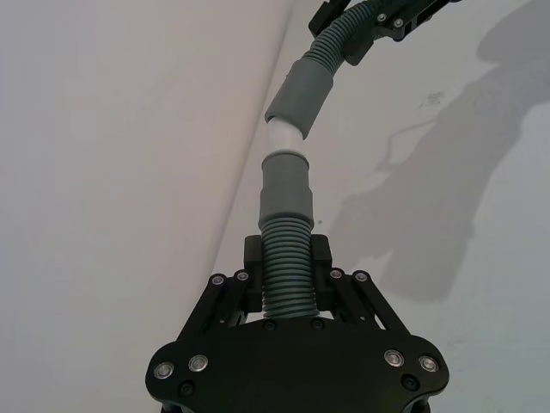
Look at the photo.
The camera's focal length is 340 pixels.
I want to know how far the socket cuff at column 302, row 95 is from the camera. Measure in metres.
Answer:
It's 0.174 m away.
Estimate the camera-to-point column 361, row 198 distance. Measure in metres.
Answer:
That's 0.334 m.
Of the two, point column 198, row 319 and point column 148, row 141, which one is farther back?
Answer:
Probably point column 148, row 141.
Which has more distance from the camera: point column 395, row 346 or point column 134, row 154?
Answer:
Point column 134, row 154 is farther.
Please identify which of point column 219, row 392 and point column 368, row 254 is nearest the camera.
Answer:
Point column 219, row 392 sits closer.
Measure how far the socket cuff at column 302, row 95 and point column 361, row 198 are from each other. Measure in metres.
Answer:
About 0.182 m.
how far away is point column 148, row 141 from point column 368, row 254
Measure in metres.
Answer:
~0.279 m
